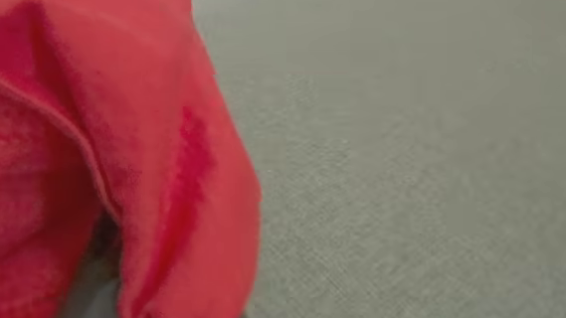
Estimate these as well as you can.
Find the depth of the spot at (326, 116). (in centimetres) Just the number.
28.1
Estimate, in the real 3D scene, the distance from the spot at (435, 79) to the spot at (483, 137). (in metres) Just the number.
0.060
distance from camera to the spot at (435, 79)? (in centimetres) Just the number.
34.8
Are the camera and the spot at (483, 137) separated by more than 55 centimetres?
no
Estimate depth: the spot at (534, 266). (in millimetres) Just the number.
234
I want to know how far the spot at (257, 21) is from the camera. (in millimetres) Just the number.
357
